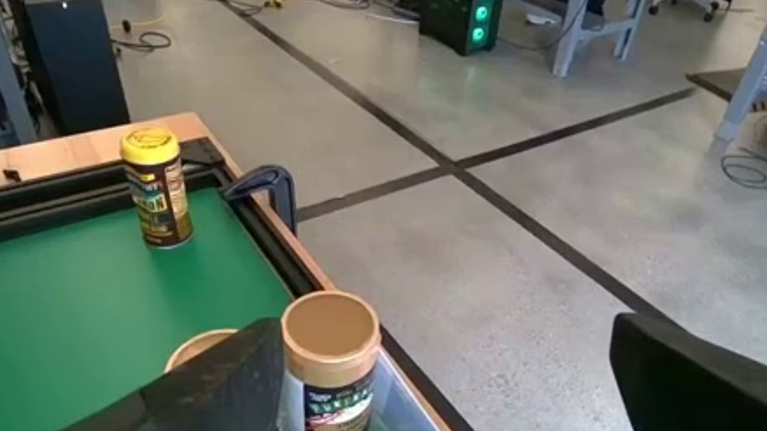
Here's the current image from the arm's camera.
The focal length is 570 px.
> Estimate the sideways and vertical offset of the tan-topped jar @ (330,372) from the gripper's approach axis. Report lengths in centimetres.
Move the gripper 4.4 centimetres left and 12.5 centimetres down.
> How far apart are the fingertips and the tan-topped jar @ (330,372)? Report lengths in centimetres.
22.7 centimetres away.
